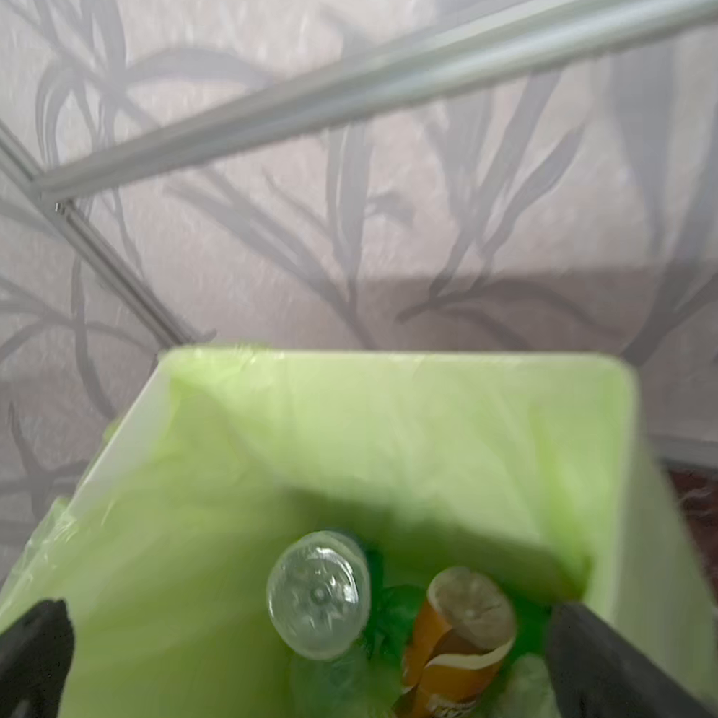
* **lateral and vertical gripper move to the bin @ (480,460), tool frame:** right 10.5 centimeters, down 9.2 centimeters
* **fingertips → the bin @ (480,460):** 21.1 centimeters
